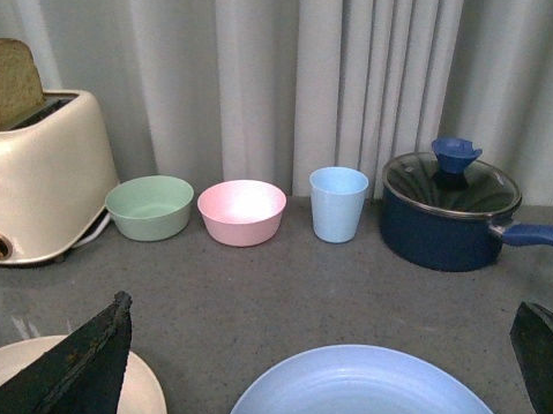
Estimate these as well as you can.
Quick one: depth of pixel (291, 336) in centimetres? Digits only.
46
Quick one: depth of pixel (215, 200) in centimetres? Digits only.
64
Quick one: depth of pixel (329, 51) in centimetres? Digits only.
57
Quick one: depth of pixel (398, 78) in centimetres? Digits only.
59
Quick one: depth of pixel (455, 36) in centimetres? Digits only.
56
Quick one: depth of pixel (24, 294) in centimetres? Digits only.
51
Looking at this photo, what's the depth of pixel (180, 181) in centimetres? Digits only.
66
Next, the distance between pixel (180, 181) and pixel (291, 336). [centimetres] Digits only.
31
